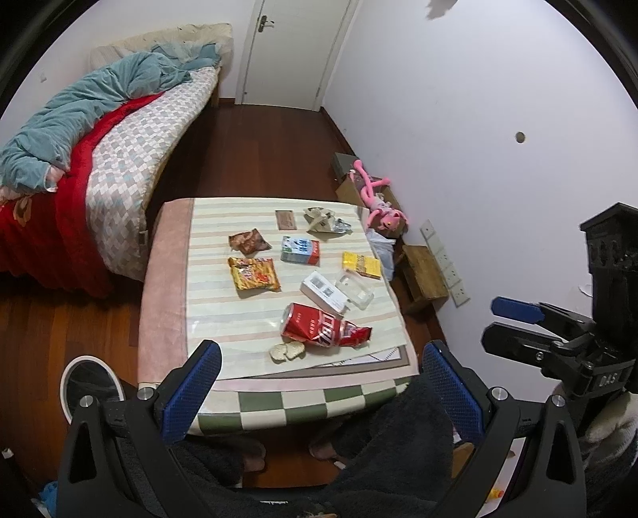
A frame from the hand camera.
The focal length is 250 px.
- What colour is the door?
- White
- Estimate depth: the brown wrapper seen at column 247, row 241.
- 53.7 centimeters
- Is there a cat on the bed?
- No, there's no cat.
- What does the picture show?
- A bedroom seen from above a small table holding snack packets, a crushed can and other litter, with a bed on the left and black gripper parts in the foreground.
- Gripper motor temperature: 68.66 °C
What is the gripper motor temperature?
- The gripper motor temperature is 68.66 °C.
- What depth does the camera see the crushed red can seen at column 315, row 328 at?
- 44.6 centimeters
